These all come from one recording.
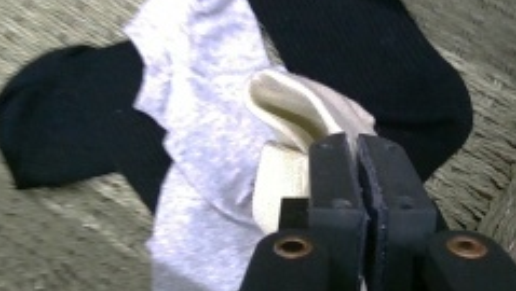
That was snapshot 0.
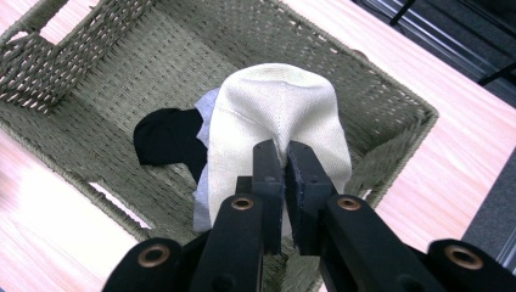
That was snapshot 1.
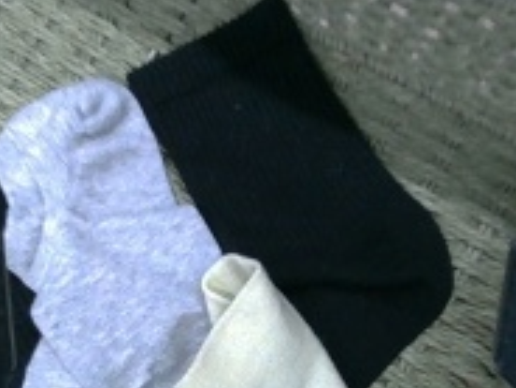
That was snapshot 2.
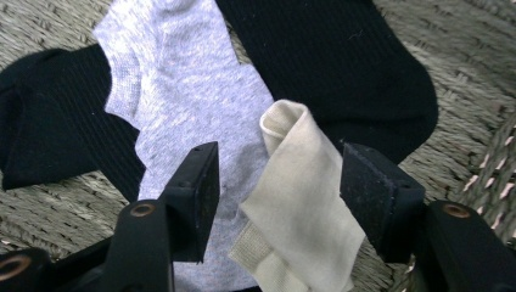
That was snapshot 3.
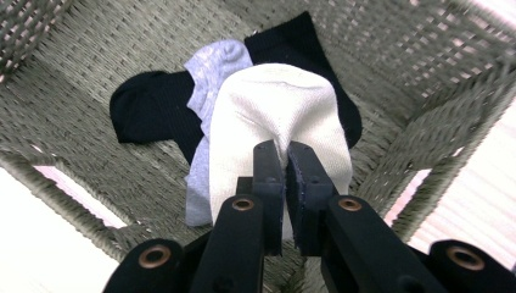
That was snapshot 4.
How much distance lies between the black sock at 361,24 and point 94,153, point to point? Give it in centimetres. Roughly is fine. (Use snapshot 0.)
Roughly 16 cm.
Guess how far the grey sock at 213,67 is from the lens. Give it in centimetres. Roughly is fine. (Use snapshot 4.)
Roughly 26 cm.
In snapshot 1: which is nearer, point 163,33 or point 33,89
Point 33,89.
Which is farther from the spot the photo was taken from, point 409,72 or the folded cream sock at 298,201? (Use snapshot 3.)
Point 409,72.
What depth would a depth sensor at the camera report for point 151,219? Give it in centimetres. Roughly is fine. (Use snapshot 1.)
Roughly 28 cm.
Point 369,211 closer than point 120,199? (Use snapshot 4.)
Yes.
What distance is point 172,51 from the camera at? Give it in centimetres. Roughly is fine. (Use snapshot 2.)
Roughly 26 cm.
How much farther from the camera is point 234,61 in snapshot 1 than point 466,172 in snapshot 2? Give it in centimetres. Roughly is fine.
12 cm.
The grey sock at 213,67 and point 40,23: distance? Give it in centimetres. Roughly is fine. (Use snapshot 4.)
Roughly 19 cm.
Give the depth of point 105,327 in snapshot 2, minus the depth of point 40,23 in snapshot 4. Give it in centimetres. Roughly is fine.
-6 cm.
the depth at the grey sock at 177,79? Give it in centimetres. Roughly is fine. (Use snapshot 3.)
Roughly 14 cm.
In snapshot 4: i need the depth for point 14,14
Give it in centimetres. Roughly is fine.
Roughly 25 cm.
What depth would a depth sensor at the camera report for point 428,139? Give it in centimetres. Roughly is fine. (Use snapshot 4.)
Roughly 21 cm.
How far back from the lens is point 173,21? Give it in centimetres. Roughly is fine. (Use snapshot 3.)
Roughly 14 cm.
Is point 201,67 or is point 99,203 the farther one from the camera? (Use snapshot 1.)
Point 201,67.
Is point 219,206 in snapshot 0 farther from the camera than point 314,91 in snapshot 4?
Yes.
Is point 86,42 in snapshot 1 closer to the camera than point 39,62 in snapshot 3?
No.
